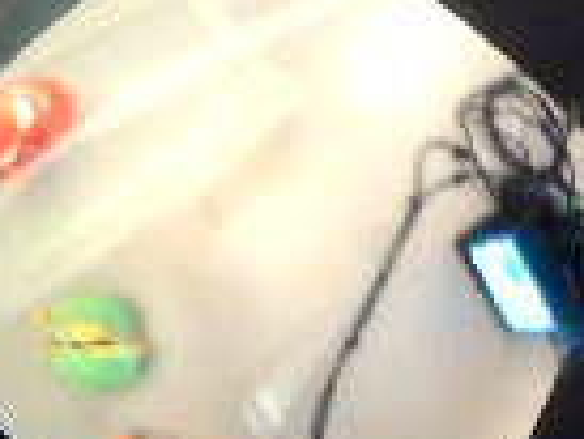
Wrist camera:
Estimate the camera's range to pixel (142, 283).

That's 32.0 centimetres.

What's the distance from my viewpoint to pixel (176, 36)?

Depth: 29.2 centimetres.

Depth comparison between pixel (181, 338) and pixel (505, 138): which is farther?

pixel (505, 138)

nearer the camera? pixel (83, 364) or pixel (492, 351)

Pixel (83, 364).

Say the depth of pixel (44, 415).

28.1 centimetres.

